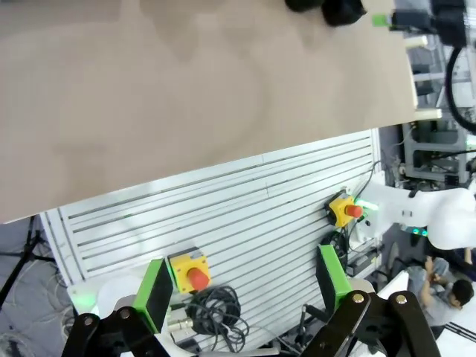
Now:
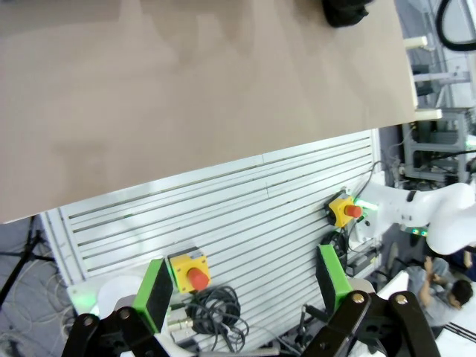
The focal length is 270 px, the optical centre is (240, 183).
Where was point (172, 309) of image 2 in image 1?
[172, 309]
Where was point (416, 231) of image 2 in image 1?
[416, 231]
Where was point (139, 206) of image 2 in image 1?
[139, 206]
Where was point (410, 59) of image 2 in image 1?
[411, 58]
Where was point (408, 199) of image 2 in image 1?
[409, 199]
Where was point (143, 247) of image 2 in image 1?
[143, 247]
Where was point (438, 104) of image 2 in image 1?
[438, 104]
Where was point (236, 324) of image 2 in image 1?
[237, 324]
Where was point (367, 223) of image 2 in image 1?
[368, 223]
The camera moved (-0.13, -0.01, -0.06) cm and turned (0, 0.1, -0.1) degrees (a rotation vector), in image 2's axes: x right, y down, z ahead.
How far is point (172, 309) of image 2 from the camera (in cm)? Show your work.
Same point in image 1: (172, 309)
Lens distortion: too large to triangulate
Estimated depth ≈ 55.8 cm
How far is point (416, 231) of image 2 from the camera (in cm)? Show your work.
Same point in image 1: (416, 231)
Lens distortion: too large to triangulate
Estimated depth ≈ 257.1 cm
